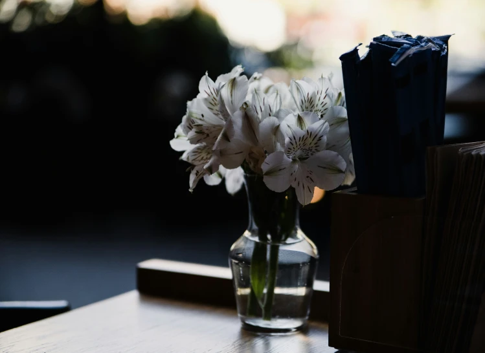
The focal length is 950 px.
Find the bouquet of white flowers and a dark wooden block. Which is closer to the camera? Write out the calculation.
Bouquet of white flowers: at (267, 134), depth ≈ 72.8 cm
Dark wooden block: at (206, 284), depth ≈ 89.0 cm
Comparison: 72.8 < 89.0
Answer: bouquet of white flowers
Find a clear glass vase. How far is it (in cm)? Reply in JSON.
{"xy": [273, 262], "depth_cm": 77.5}
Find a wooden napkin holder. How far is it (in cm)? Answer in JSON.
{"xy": [375, 272], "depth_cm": 70.3}
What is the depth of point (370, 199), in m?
0.703
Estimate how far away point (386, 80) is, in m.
0.689
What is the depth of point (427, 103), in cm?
70.2
